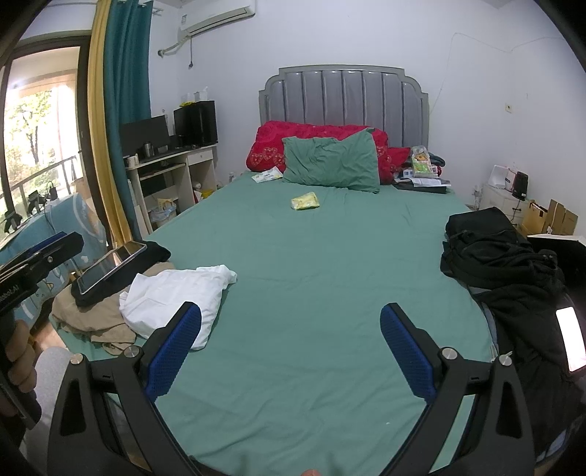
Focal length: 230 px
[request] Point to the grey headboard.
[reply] (344, 99)
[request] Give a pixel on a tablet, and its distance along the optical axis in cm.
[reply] (110, 267), 48.2 cm
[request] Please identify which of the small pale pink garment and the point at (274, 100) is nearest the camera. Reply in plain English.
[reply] I can't spot any small pale pink garment.
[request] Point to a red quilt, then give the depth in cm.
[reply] (271, 147), 151.0 cm
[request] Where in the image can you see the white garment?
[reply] (172, 297)
